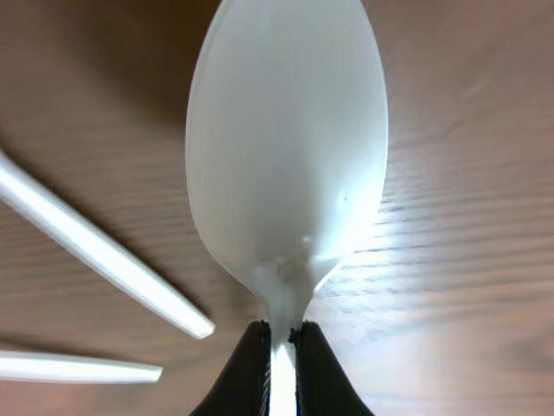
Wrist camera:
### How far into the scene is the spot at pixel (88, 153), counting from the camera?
Around 4.4 in.

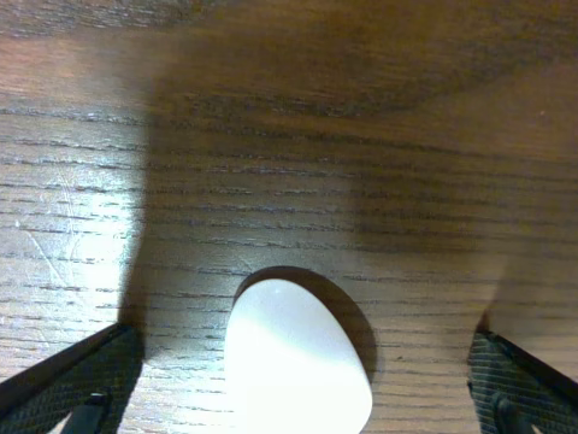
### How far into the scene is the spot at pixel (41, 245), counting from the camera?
Around 3.4 in.

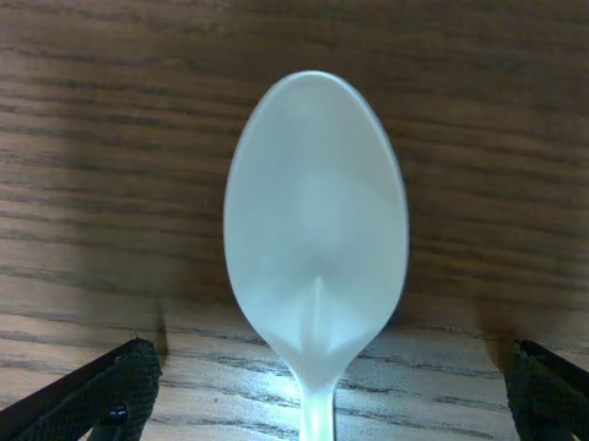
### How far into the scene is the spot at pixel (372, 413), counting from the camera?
Around 4.0 in.

